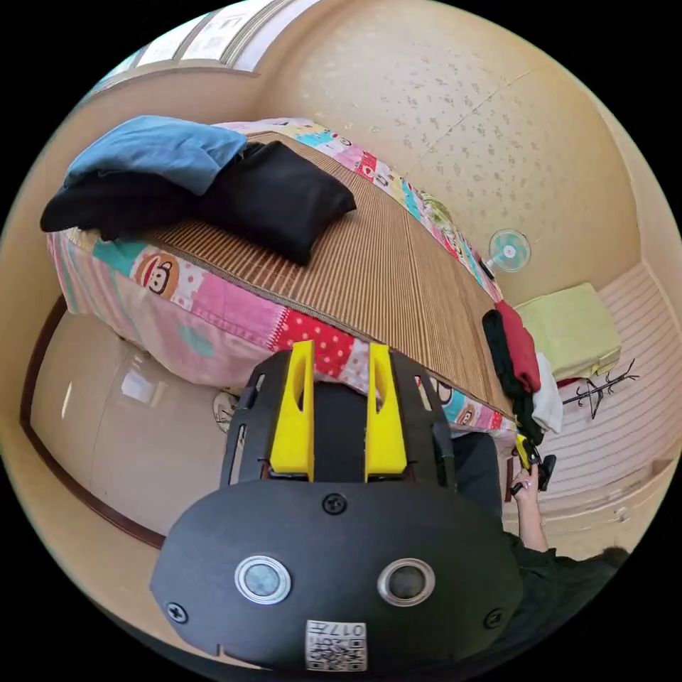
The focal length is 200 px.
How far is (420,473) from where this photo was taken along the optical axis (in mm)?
58

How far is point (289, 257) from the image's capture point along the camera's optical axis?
29.1 centimetres

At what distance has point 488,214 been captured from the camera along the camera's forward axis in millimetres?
1162

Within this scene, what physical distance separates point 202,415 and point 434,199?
6.073 ft

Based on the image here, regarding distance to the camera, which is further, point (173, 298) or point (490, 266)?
point (490, 266)

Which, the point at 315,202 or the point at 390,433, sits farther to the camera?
the point at 315,202

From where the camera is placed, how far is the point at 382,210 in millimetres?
609

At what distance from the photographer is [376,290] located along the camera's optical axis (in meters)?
0.39

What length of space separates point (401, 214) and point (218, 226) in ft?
2.42

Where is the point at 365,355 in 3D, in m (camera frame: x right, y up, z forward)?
(0.034, -0.010, 0.321)

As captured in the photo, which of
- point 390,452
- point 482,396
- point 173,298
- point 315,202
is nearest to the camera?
point 390,452

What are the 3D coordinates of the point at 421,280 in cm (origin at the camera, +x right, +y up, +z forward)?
(22.9, 20.3, 54.7)

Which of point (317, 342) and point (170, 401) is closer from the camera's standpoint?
point (317, 342)

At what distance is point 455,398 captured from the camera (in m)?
0.44

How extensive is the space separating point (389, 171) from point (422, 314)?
4.189 feet

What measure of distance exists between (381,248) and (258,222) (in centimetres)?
33.2

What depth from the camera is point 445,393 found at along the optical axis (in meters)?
0.42

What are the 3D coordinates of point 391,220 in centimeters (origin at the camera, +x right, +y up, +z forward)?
(16.9, 45.6, 61.5)

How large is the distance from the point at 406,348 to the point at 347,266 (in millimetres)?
195

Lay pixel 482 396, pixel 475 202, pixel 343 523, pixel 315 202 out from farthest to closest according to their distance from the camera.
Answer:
pixel 475 202 > pixel 482 396 > pixel 315 202 > pixel 343 523

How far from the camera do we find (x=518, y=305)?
5.578ft

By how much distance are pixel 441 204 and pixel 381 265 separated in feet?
4.11

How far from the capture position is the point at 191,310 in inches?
8.63
